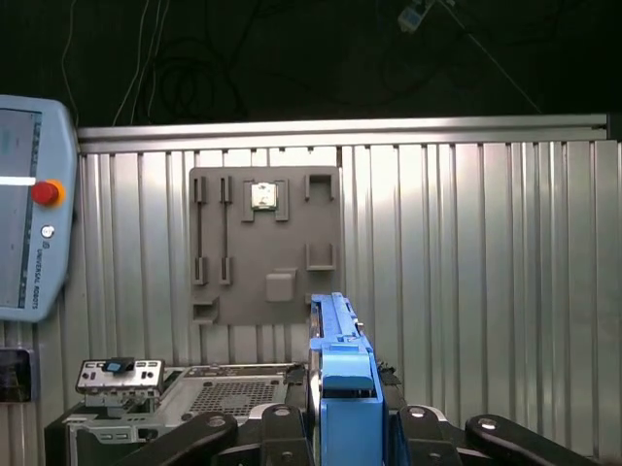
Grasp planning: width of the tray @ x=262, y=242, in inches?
around 8 inches
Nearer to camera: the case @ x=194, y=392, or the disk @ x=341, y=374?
the disk
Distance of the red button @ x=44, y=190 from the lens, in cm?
around 48 centimeters
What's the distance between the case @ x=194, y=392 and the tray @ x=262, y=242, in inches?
around 8 inches
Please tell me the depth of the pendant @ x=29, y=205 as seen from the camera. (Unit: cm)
around 50 centimeters
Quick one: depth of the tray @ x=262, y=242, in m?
around 0.53 meters
